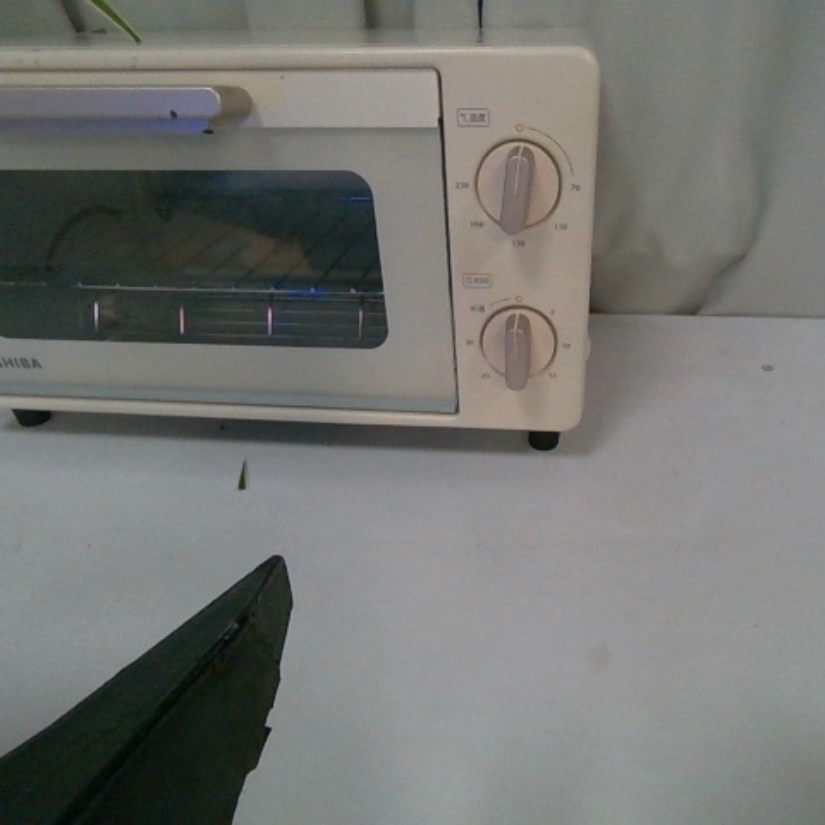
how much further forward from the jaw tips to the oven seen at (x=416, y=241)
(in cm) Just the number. 23.2
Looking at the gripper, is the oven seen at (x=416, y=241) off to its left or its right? left
